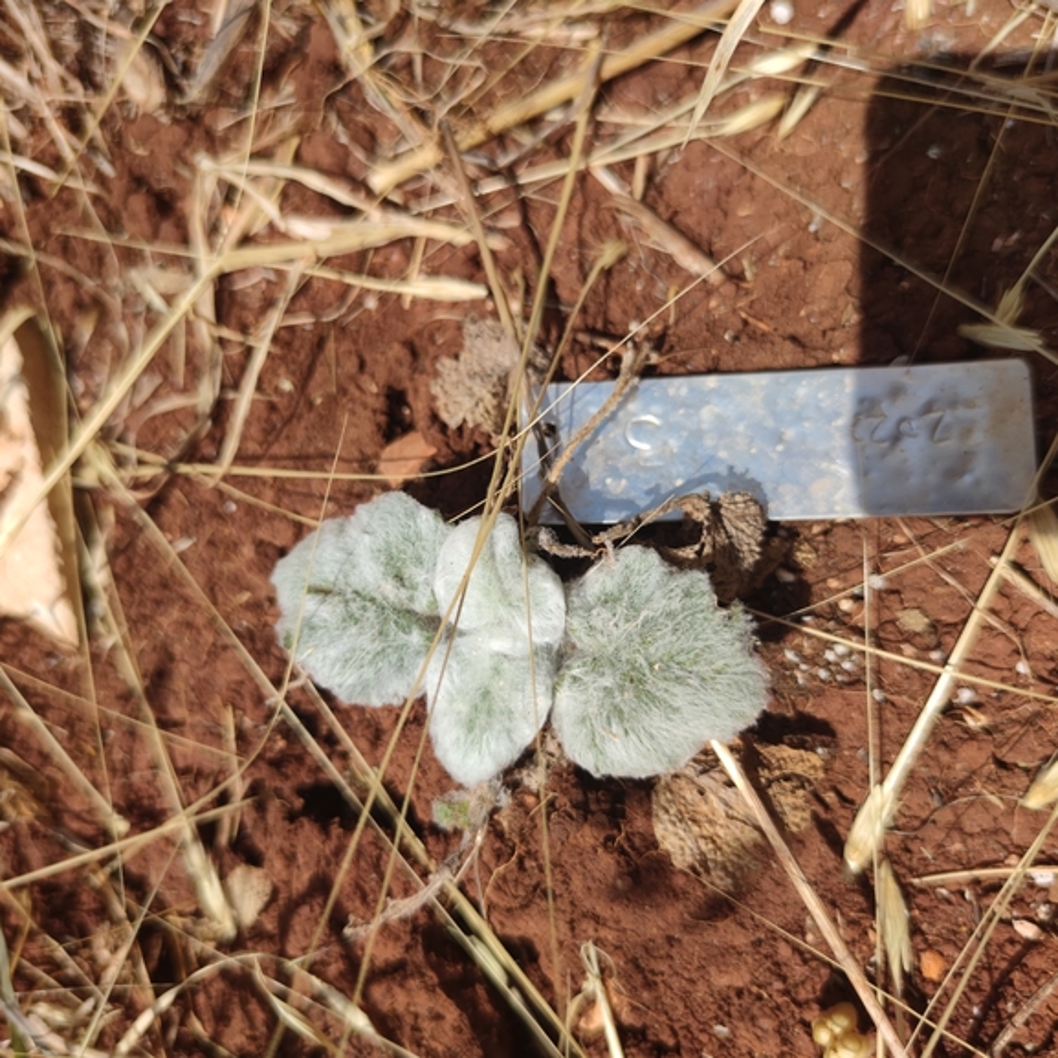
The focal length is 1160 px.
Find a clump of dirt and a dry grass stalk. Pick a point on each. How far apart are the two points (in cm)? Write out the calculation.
Clump of dirt: pixel (706, 827), depth ≈ 18.9 cm
Dry grass stalk: pixel (407, 840), depth ≈ 19.7 cm
Offset in the image plane ≈ 5.0 cm
Depth offset = 19.7 - 18.9 = 0.8 cm
Total distance = sqrt(offset in the image plane^2 + depth offset^2) = sqrt(5.0^2 + 0.8^2) = 5.1 cm
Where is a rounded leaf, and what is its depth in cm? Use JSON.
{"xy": [651, 668], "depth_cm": 18.0}
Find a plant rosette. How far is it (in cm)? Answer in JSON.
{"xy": [517, 640], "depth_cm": 18.3}
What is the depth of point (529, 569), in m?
0.184
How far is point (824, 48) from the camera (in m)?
0.197
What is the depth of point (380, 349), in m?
0.206
